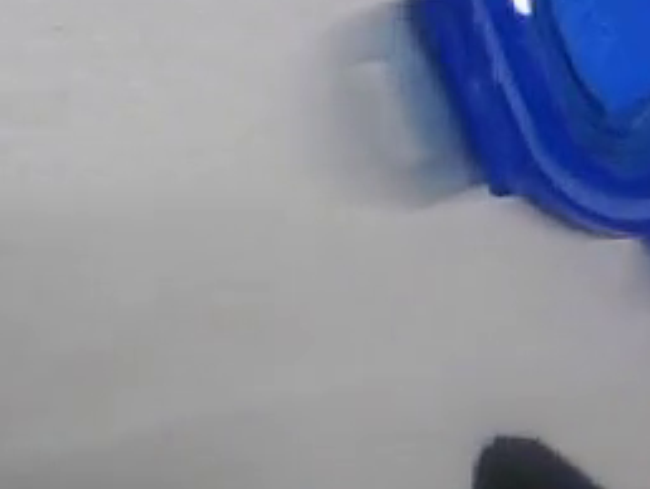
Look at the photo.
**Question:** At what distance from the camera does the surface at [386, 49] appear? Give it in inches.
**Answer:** Approximately 7.8 inches.

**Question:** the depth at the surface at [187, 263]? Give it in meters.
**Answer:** Approximately 0.181 meters.

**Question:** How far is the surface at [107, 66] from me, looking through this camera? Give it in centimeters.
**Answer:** Approximately 17.4 centimeters.

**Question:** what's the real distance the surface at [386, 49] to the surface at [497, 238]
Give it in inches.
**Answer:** Approximately 1.5 inches.

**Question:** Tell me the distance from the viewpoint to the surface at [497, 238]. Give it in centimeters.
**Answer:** Approximately 20.9 centimeters.

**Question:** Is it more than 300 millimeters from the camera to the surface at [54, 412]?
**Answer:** No.

